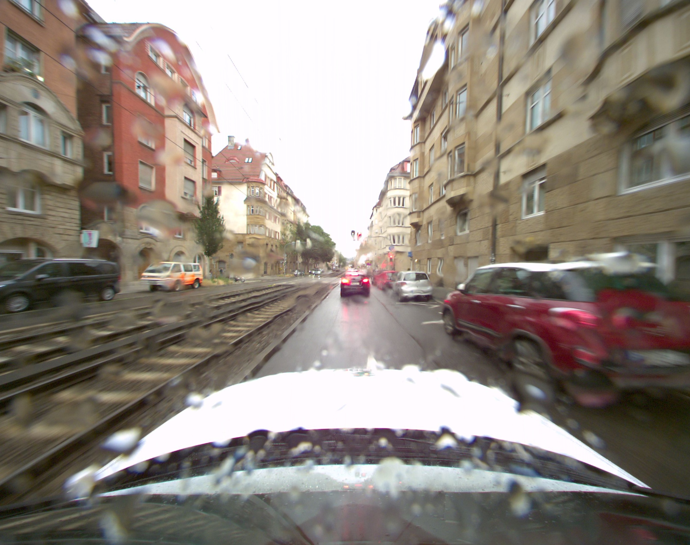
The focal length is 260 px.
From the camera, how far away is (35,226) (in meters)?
13.2

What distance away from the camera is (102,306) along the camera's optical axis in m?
9.90

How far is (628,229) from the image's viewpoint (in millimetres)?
6355

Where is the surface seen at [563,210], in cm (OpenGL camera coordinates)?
(688, 191, -831)

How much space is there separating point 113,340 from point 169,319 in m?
2.09

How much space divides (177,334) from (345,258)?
9994mm

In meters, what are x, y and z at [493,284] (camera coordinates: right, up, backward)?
(2.34, -0.22, -4.21)

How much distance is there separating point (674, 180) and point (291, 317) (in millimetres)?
9723

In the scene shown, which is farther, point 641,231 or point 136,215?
point 136,215

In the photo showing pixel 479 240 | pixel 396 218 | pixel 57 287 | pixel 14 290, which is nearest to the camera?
pixel 14 290

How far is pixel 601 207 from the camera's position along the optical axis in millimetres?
7056

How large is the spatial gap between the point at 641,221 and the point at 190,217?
29811mm

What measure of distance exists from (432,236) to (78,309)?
2152 centimetres

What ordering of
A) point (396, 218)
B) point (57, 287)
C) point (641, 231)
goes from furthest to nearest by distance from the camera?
1. point (396, 218)
2. point (57, 287)
3. point (641, 231)

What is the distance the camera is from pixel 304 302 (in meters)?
12.4

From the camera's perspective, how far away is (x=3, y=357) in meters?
4.49

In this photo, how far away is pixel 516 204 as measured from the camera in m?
10.7

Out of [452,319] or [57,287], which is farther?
[57,287]

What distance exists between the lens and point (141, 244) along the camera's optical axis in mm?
19880

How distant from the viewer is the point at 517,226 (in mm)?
10660

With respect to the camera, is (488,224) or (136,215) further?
(136,215)

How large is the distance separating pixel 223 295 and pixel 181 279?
492cm

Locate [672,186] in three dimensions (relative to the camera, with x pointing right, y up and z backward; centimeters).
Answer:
(683, 177, -547)
